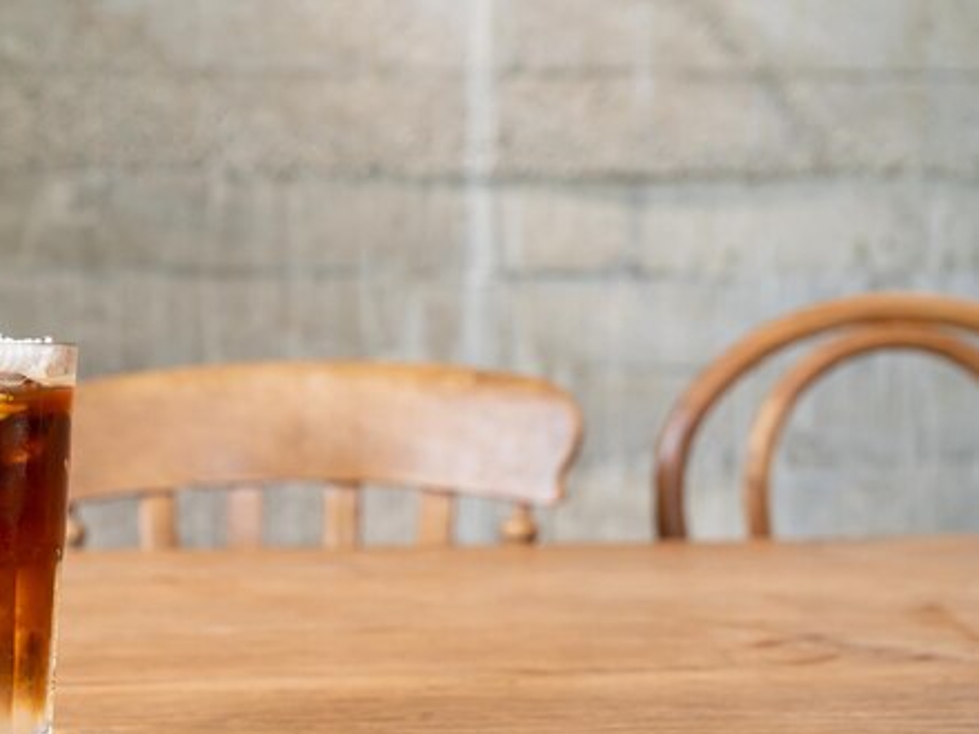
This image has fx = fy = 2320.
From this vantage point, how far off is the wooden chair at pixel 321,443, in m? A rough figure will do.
1.9 m
